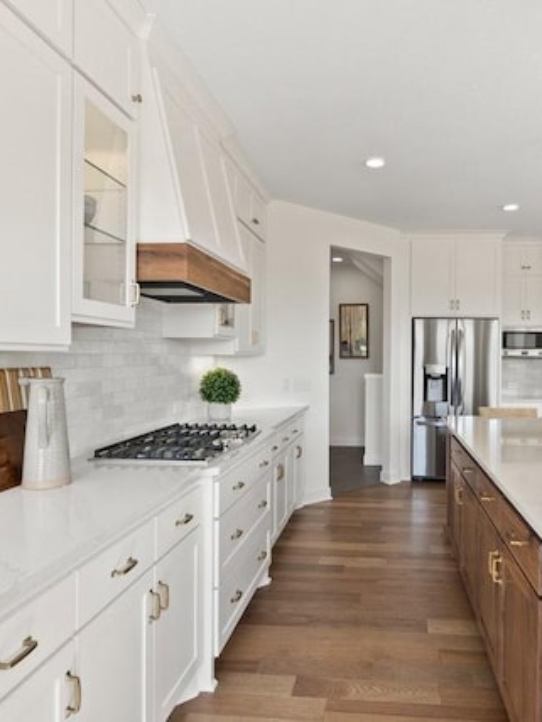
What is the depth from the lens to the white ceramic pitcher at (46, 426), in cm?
163.9
